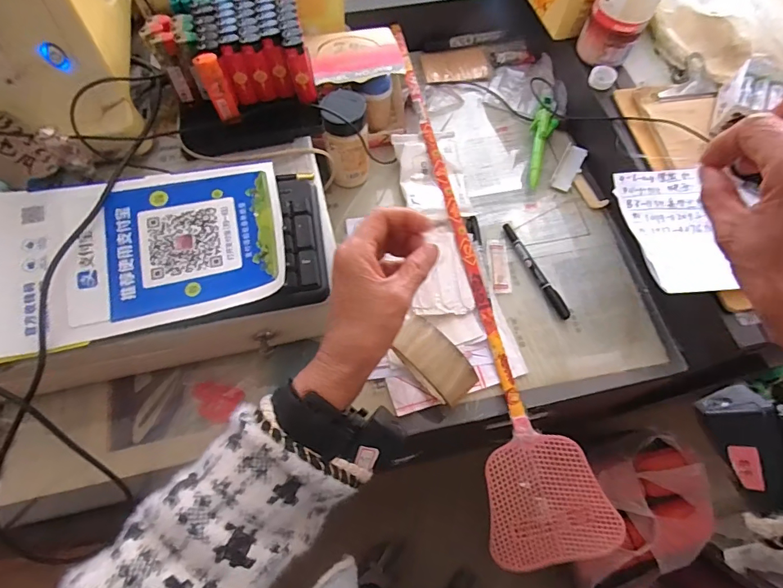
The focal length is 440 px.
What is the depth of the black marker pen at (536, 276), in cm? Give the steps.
Edges: (502, 225), (569, 318)
True span parallel to the image plane ≈ 14.0 cm
Span in pixels = sqrt((569 - 502)^2 + (318 - 225)^2) = 115 px
Depth = focal length * true span / span in pixels = 440 * 14.0 / 115 = 53.6 cm
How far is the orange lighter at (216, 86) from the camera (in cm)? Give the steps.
Edges: (201, 53), (232, 120)
True span parallel to the image plane ≈ 7.1 cm
Span in pixels = sqrt((232 - 201)^2 + (120 - 53)^2) = 74 px
Depth = focal length * true span / span in pixels = 440 * 7.1 / 74 = 42.2 cm
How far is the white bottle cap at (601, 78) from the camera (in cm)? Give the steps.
Edges: (587, 78), (617, 78)
True span parallel to the image plane ≈ 3.8 cm
Span in pixels = 617 - 587 = 30 px
Depth = focal length * true span / span in pixels = 440 * 3.8 / 30 = 55.7 cm
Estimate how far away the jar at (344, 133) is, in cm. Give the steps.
Edges: (340, 88), (354, 188)
True span parallel to the image plane ≈ 12.1 cm
Span in pixels = sqrt((354 - 340)^2 + (188 - 88)^2) = 101 px
Depth = focal length * true span / span in pixels = 440 * 12.1 / 101 = 52.7 cm
